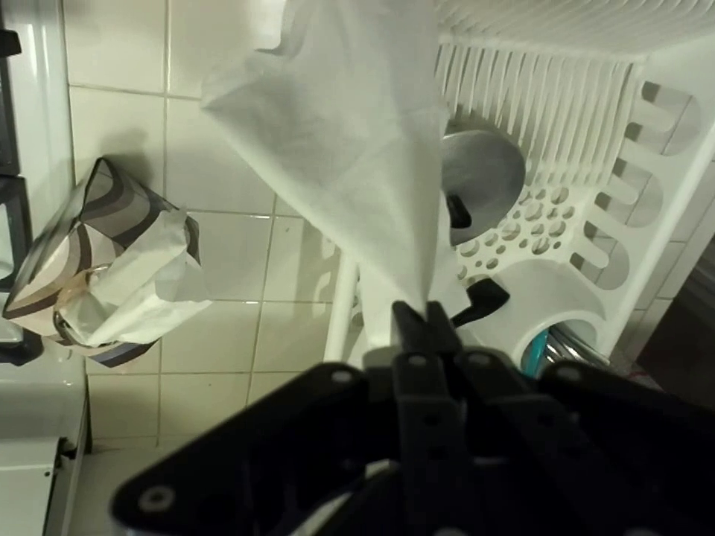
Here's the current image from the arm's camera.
Q: How much more depth does point [524, 243] have than point [340, 166] in millimetres?
A: The gap is 496 mm.
Q: Which is closest to the camera between the tissue at pixel [357, 141] and point [139, 213]?
A: The tissue at pixel [357, 141], it seems.
Q: Of the two, point [565, 257] and point [126, 74], which one is farther back?
A: Farther: point [565, 257]
Q: What depth would a depth sensor at the camera report for point [572, 314] in millimetres?
A: It's about 630 mm away.
Q: Depth estimate for point [15, 383], please. (Unit: millimetres)
A: It's 612 mm away.
